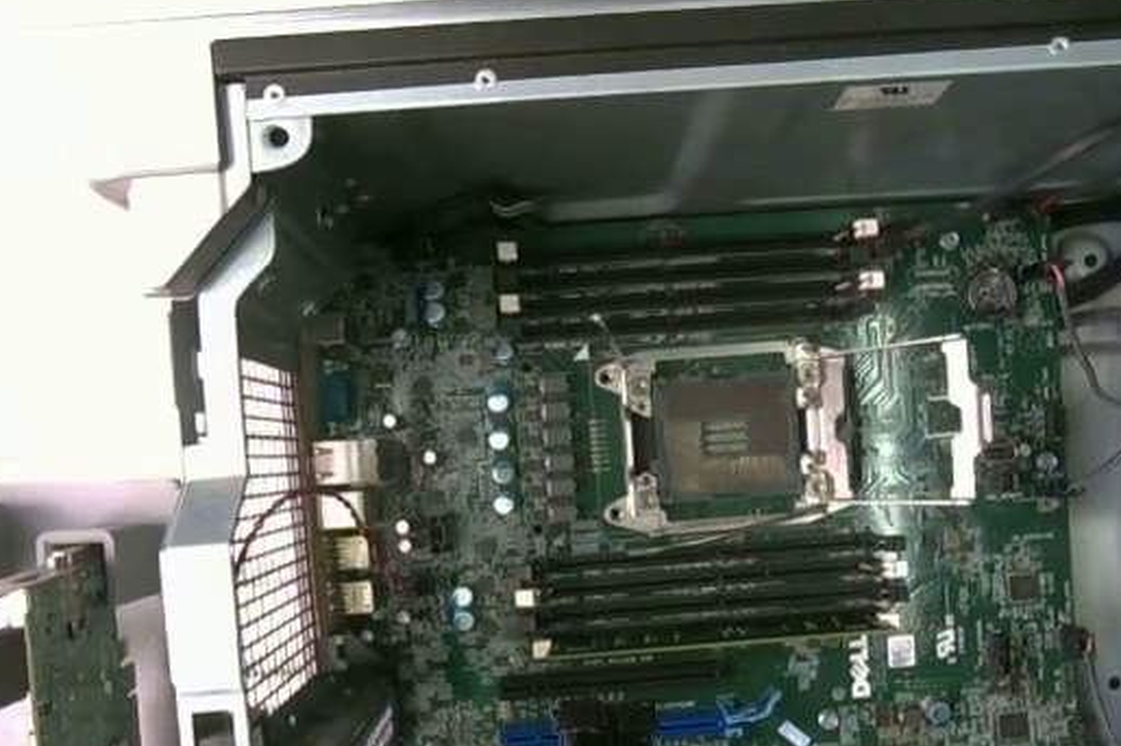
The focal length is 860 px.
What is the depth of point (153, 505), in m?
0.36
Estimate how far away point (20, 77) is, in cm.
20.1
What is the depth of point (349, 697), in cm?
30.9
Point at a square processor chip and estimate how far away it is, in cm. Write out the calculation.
Pixel: (723, 429)
Endpoints: (656, 438), (800, 432)
Apparent size = sqrt((800 - 656)^2 + (438 - 432)^2) = 144 px
Real size: about 5.9 cm
Depth = focal length * real size / apparent size = 860 * 5.9 / 144 = 35.2 cm
